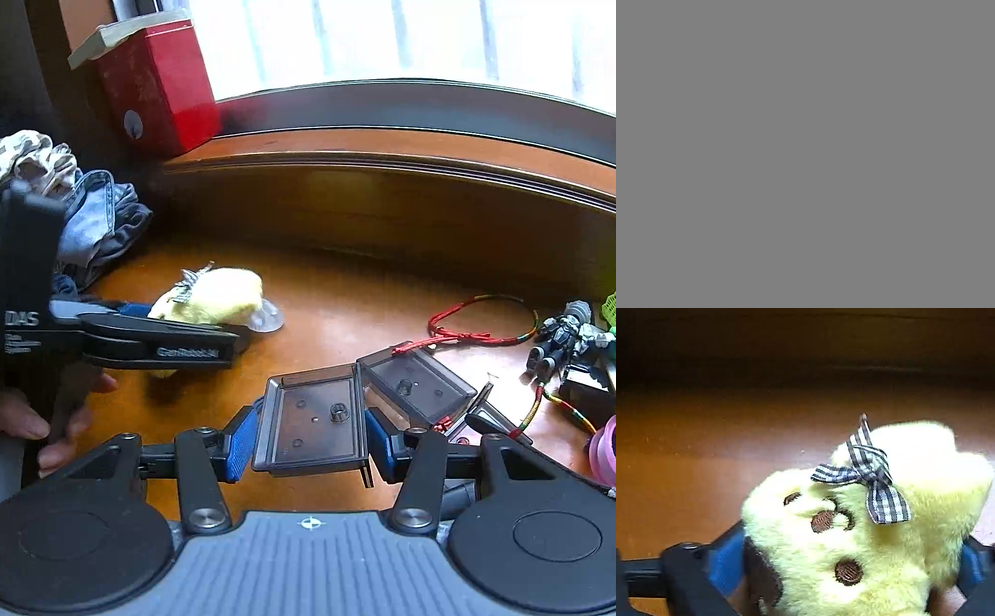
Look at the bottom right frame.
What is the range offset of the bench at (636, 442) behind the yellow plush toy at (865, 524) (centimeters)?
11.8 cm.
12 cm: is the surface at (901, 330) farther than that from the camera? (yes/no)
Yes.
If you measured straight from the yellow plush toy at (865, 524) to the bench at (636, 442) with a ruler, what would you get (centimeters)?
17.5 cm.
